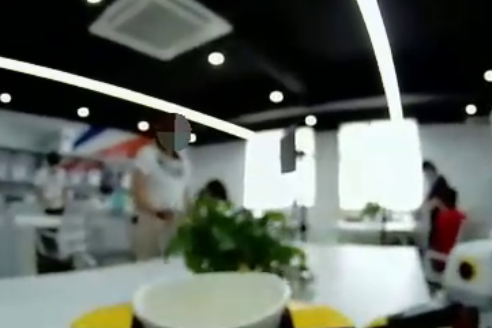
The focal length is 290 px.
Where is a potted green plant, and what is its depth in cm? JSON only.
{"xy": [221, 236], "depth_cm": 72.3}
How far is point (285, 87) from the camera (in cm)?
432.4
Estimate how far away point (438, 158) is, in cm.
409.2
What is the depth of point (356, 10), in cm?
221.7
